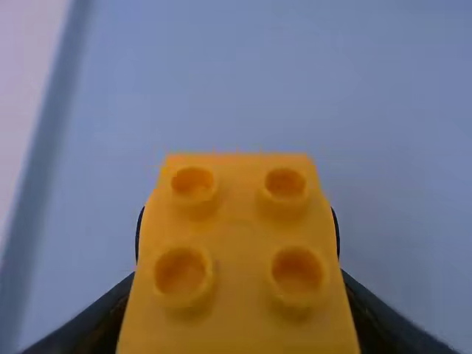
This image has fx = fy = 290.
Prompt: how far is the yellow block seen at [237, 229] away from the gripper tips
Response: About 0.034 metres

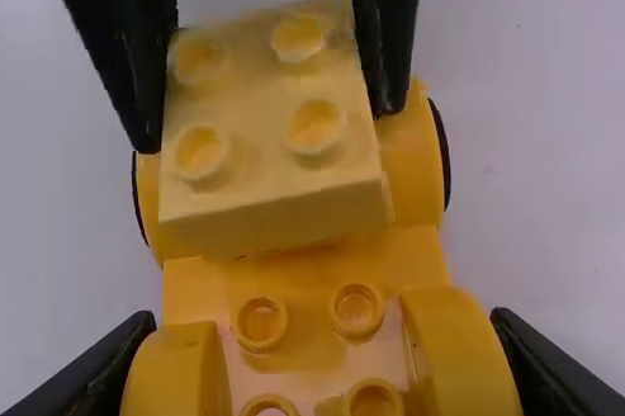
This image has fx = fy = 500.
Prompt: how far is the pale block seen at [270, 132] away from the gripper tips
Response: About 0.046 metres

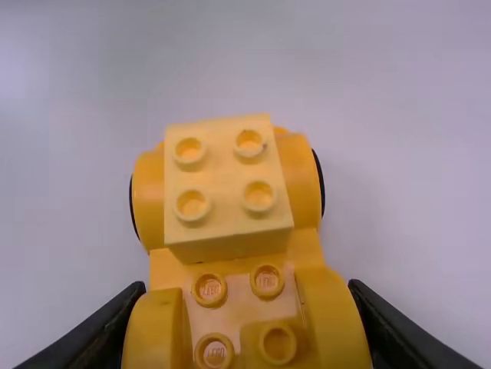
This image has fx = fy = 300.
Prompt: how far is the yellow taxi seen at [229, 181] away from the gripper tips
Response: About 0.040 metres

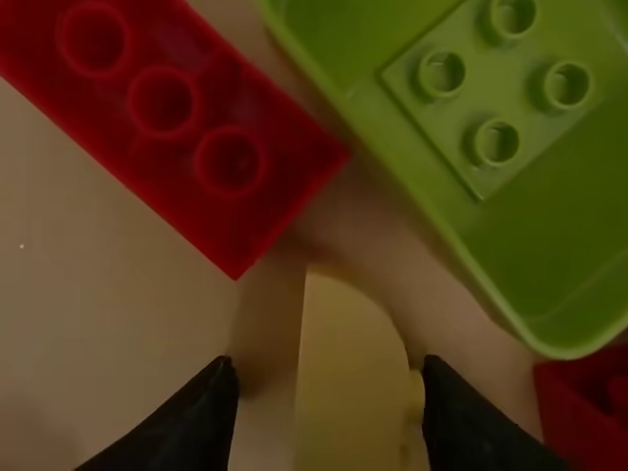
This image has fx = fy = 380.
Prompt: how far is the green hollow block seen at [549, 227] away from the gripper tips
Response: About 0.060 metres

